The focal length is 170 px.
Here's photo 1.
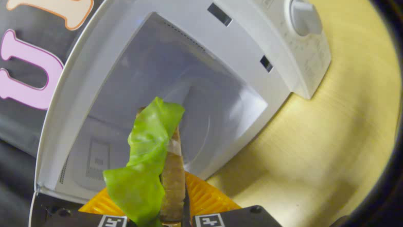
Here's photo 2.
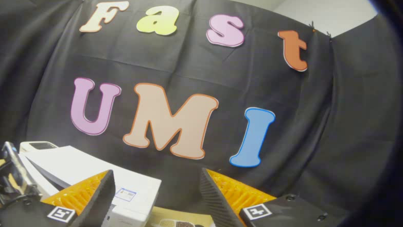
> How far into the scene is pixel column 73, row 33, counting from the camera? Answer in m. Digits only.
0.659
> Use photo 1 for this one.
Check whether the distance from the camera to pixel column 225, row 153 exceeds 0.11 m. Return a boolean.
True
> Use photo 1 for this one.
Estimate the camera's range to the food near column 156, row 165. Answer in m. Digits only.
0.092
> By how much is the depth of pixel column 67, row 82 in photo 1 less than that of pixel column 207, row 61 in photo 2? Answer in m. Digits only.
0.641
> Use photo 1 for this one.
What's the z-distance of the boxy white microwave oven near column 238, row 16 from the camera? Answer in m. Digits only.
0.107
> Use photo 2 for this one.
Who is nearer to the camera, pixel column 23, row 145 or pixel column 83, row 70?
pixel column 23, row 145
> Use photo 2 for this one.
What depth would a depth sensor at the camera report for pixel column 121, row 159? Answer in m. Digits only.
0.647
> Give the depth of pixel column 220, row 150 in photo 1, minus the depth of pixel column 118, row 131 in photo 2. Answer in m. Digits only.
-0.423
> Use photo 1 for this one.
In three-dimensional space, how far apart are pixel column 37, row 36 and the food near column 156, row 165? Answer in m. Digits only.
0.530
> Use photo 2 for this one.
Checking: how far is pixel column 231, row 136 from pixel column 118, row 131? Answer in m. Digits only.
0.499
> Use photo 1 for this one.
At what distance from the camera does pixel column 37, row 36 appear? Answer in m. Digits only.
0.236
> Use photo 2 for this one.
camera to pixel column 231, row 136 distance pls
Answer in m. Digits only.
0.708
